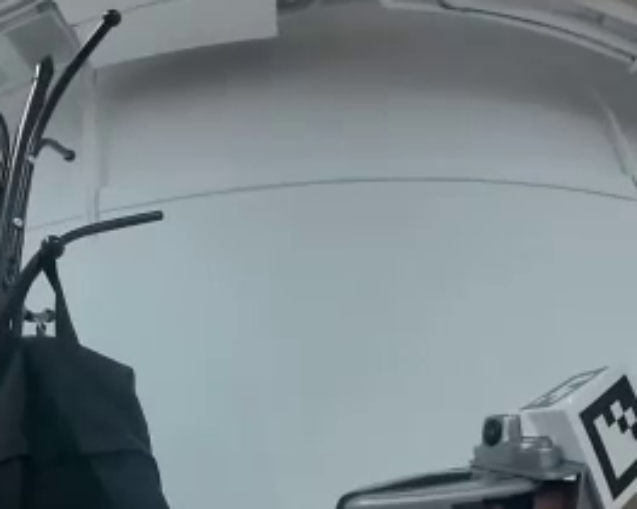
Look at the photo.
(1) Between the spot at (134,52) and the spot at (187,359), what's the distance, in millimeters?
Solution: 1451
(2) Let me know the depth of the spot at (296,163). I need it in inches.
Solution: 61.7
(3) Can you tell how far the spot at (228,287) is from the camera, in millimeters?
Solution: 1334
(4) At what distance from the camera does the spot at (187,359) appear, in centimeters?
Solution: 120.9
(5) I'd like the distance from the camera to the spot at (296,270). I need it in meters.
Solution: 1.381
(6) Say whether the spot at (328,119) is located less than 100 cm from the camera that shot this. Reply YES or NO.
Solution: NO
